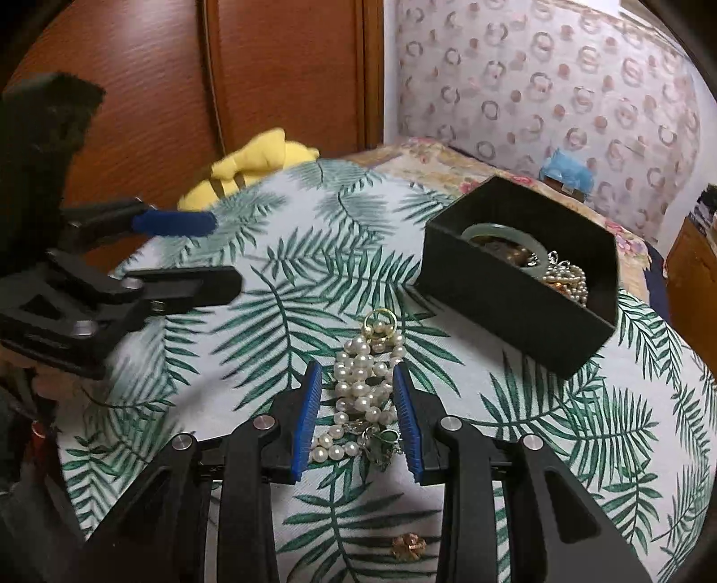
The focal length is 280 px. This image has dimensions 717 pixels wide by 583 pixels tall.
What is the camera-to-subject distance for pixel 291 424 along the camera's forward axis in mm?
81

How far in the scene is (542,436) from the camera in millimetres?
118

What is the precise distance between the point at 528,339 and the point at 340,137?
4.105 ft

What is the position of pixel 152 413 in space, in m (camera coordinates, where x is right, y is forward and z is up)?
(-0.136, 0.135, -0.074)

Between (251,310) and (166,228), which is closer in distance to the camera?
(166,228)

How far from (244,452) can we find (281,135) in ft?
2.432

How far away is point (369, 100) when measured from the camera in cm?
109.0

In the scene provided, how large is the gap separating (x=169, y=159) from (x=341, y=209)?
75.4 cm

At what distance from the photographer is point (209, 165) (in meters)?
0.755

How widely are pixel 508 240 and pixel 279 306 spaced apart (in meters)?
0.193

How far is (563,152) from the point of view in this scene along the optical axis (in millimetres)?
1249

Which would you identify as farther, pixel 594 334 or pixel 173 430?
pixel 173 430

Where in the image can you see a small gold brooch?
(408, 546)

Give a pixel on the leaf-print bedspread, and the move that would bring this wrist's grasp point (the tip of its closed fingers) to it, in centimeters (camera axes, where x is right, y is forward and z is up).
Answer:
(287,278), offset (-5.6, 8.3, 5.6)

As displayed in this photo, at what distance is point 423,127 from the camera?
1835mm

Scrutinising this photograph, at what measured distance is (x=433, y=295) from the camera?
0.624 feet

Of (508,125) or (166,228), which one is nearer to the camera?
(166,228)

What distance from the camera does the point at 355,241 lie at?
0.239m

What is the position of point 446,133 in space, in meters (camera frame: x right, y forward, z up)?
(0.677, 1.743, 1.283)
